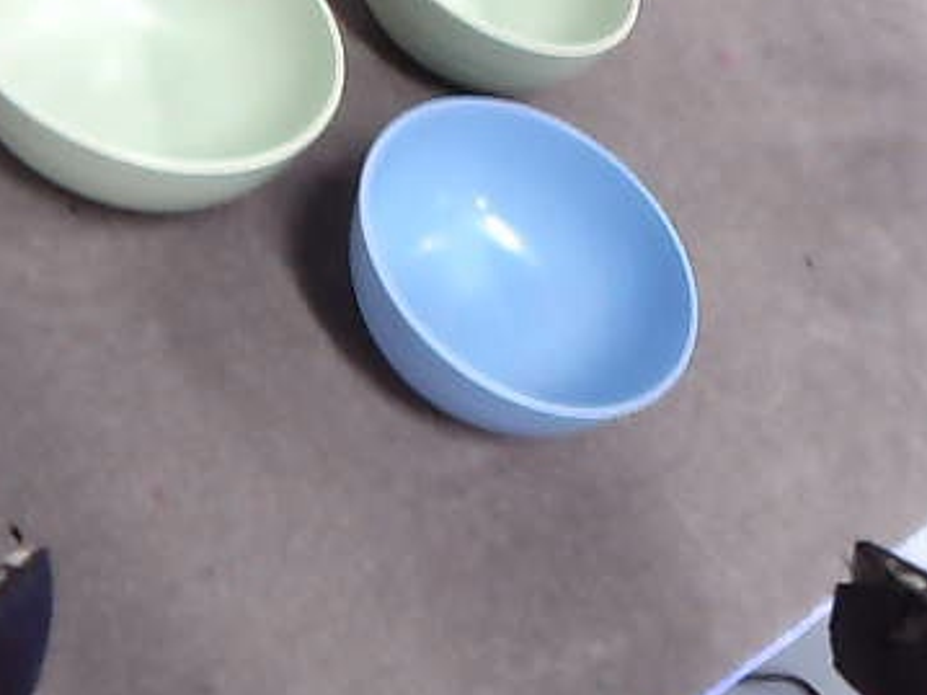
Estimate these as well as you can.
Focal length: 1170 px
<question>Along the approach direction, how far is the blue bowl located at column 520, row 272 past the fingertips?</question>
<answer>Approx. 344 millimeters.</answer>
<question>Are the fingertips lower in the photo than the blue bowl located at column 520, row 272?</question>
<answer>Yes.</answer>
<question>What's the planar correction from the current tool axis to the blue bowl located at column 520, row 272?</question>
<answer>It's 29 millimeters right and 66 millimeters down.</answer>
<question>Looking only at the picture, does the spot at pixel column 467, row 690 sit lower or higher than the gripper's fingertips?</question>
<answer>The spot at pixel column 467, row 690 is lower in the picture.</answer>
